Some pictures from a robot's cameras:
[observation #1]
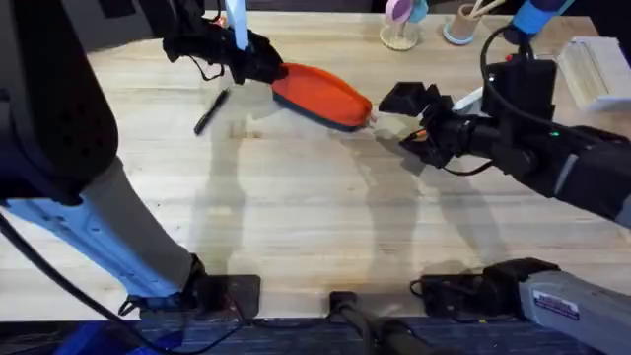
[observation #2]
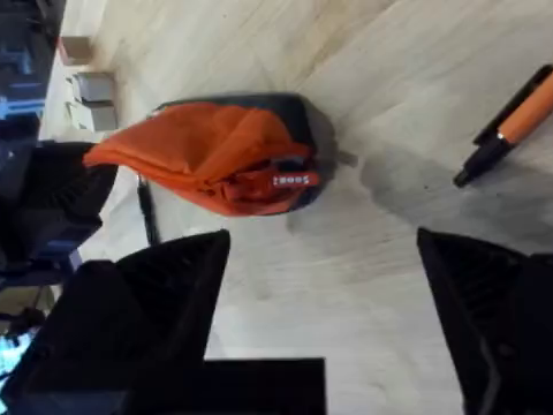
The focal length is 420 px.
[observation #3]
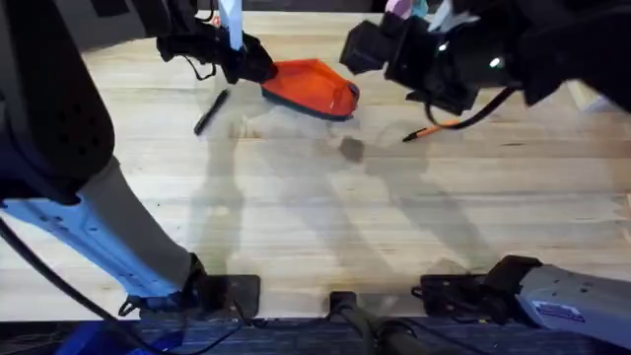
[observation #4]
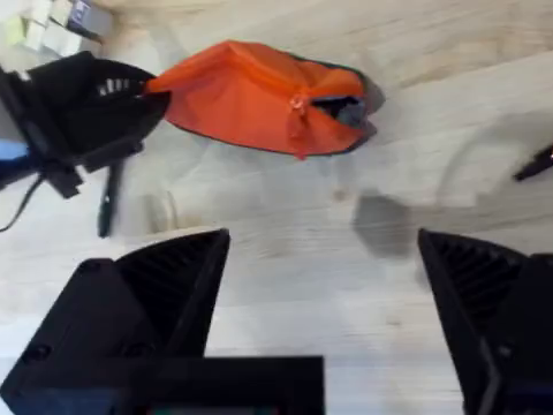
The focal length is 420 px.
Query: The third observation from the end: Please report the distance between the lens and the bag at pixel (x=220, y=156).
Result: 24.8cm.
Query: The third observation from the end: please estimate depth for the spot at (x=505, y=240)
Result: 19.2cm.
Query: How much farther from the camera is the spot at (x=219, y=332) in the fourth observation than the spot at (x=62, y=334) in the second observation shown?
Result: 35.2cm.
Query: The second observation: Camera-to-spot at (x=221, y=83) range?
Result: 35.1cm.
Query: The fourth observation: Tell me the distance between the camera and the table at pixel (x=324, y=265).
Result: 41.4cm.
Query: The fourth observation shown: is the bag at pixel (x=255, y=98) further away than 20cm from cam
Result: Yes.
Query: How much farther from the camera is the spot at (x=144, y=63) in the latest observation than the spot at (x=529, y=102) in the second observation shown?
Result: 34.2cm.
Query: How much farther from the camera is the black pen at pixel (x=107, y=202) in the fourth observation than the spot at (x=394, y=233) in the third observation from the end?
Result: 28.6cm.
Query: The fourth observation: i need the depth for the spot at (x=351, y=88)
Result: 33.1cm.
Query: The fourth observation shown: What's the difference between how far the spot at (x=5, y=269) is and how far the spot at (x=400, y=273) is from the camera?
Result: 25.3cm.
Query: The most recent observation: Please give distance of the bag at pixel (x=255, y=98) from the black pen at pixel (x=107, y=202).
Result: 27.4cm.
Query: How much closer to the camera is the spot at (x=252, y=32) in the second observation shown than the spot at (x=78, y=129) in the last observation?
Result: 4.7cm.
